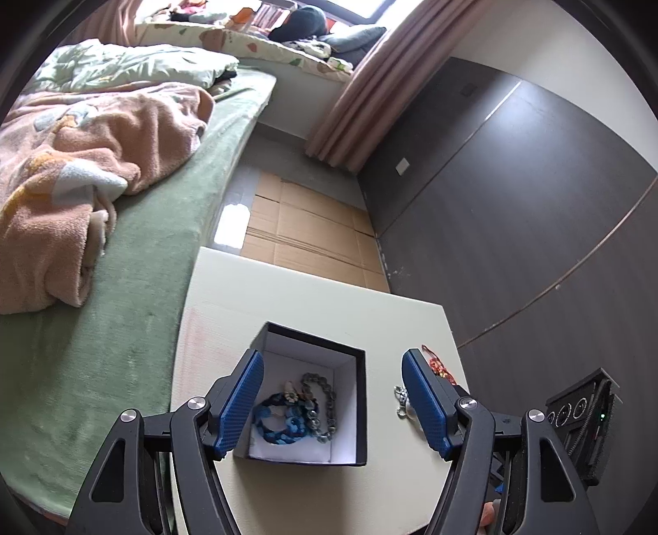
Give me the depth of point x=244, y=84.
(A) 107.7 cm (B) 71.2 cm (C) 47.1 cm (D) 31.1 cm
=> B
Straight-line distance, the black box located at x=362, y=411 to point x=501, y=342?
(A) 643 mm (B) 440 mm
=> A
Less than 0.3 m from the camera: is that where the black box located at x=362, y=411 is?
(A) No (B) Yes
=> B
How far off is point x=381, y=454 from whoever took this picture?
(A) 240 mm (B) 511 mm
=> A
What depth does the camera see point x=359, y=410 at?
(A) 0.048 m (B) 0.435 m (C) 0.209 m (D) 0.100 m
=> C
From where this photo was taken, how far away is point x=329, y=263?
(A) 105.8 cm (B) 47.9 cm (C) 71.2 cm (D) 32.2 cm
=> A
